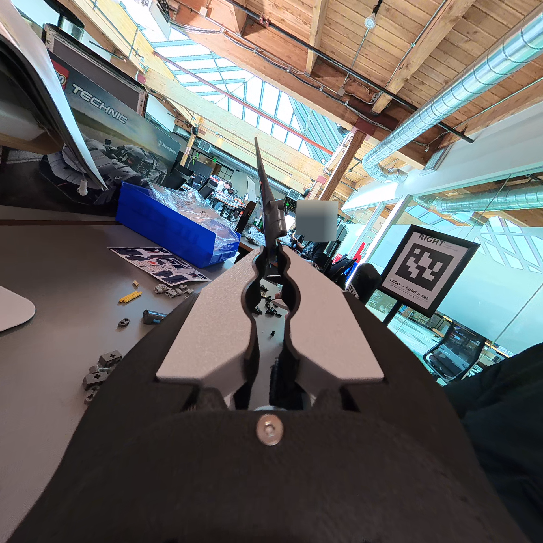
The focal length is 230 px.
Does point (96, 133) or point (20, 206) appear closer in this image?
point (20, 206)

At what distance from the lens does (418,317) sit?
4.241 meters

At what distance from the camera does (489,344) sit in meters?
1.758

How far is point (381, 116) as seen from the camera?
377.9 cm

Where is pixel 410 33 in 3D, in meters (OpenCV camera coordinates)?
(1.565, -2.681, 2.570)

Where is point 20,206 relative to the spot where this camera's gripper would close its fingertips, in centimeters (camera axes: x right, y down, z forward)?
(-46.0, -10.3, 26.6)

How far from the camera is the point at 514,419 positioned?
0.312 metres

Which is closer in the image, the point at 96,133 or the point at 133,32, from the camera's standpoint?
the point at 96,133

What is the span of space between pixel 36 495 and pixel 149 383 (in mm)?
157

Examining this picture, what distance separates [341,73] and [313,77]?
0.449m

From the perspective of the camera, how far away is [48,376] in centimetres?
18.9

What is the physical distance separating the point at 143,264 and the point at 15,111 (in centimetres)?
29.9

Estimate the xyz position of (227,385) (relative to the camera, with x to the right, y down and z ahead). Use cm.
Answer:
(-1.3, 3.4, 6.9)

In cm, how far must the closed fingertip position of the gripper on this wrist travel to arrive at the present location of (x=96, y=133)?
54.8

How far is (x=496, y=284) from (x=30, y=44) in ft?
8.671

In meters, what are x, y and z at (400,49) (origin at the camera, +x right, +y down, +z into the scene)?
(1.580, -2.730, 2.800)

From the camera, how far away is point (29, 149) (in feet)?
0.702

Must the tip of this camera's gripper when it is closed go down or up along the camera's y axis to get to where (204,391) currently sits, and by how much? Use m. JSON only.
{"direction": "down", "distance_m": 0.047}

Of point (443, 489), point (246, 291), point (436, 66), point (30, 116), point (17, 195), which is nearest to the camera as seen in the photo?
point (443, 489)

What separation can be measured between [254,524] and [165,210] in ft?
2.008

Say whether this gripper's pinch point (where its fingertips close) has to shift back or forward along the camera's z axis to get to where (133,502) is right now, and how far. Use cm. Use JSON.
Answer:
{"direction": "back", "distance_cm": 11.2}

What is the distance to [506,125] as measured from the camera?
8.436 feet

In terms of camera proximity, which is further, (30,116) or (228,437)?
(30,116)

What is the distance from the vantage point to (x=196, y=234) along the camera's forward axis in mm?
558

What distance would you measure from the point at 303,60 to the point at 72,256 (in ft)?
15.668

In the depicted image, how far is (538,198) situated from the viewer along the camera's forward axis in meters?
2.550

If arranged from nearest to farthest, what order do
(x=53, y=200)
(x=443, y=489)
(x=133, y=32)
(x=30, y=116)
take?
(x=443, y=489), (x=30, y=116), (x=53, y=200), (x=133, y=32)
